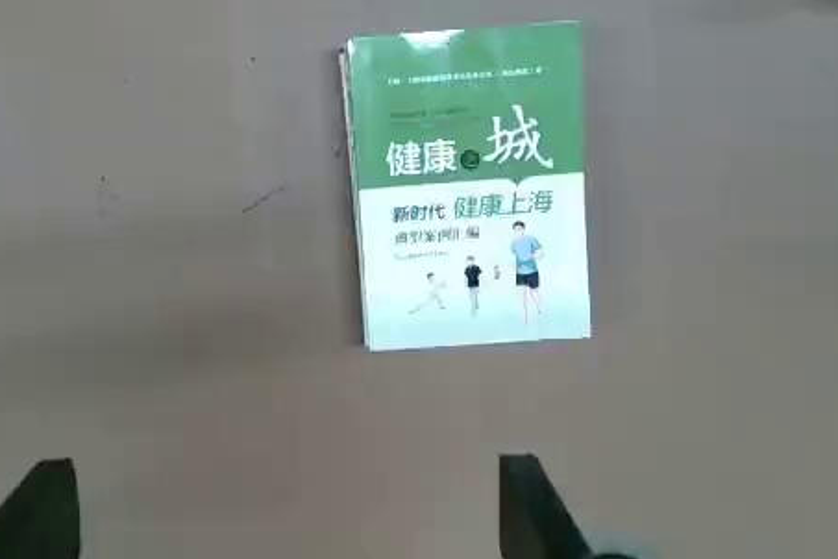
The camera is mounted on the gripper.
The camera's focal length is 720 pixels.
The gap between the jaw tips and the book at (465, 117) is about 41.4 cm.
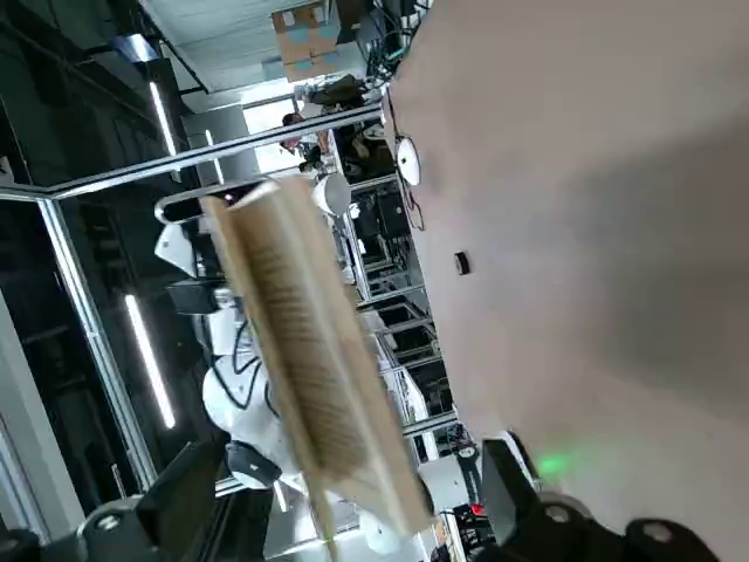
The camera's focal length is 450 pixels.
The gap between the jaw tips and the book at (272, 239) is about 10.3 cm.
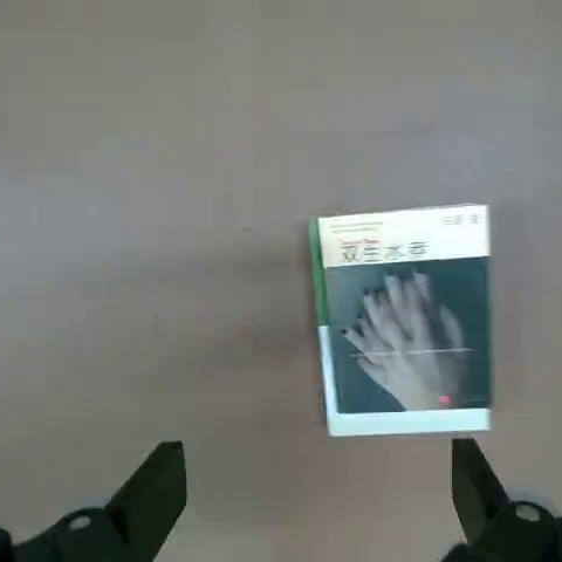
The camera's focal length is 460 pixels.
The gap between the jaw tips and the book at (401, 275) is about 31.7 cm.
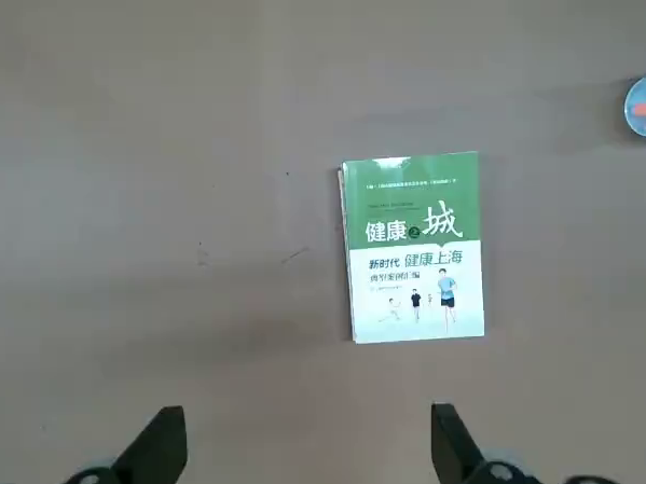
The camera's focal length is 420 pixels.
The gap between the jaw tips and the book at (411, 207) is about 41.4 cm.
